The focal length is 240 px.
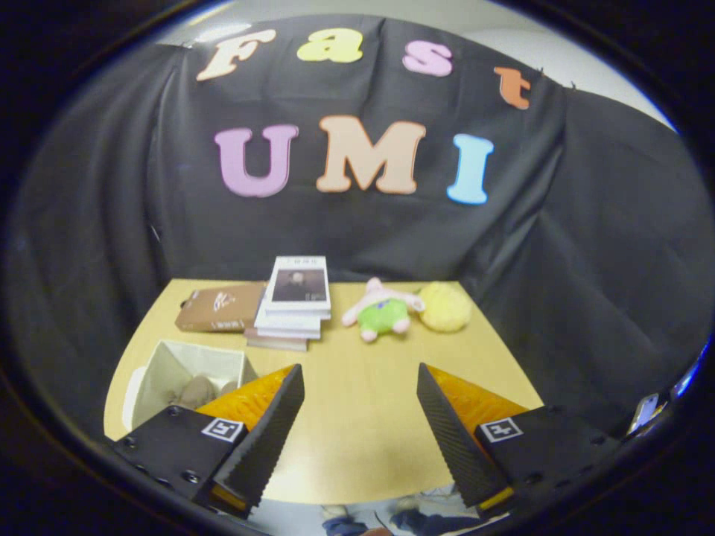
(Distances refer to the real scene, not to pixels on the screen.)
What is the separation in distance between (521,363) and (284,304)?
1.118 meters

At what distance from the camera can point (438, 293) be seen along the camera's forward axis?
69.6 centimetres

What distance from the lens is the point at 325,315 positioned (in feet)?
1.979

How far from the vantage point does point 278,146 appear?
2.345 ft

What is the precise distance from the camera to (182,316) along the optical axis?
22.74 inches

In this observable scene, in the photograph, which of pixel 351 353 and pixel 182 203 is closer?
pixel 351 353

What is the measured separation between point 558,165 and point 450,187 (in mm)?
552

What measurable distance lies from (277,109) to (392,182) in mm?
522

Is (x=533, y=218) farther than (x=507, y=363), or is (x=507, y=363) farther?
(x=533, y=218)

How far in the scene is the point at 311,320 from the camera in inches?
23.10

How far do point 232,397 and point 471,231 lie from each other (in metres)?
0.963

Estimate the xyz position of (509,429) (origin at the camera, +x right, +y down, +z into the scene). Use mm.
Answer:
(53, 65, 55)

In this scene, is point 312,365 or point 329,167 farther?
point 329,167

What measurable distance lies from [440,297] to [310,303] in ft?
1.204

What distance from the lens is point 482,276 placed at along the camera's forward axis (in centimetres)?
97.3

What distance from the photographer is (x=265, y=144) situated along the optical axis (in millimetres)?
706

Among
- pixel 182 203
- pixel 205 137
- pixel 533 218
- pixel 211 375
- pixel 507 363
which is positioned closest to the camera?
pixel 211 375

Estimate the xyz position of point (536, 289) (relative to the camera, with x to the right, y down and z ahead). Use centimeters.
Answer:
(78.7, 9.9, 86.5)

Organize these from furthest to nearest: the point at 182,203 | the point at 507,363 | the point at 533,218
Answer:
the point at 533,218
the point at 182,203
the point at 507,363

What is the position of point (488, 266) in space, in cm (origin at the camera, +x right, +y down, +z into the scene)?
(56.6, -1.0, 95.6)

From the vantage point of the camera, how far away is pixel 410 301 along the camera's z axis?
658mm

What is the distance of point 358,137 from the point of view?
717 mm

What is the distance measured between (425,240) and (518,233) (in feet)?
1.447
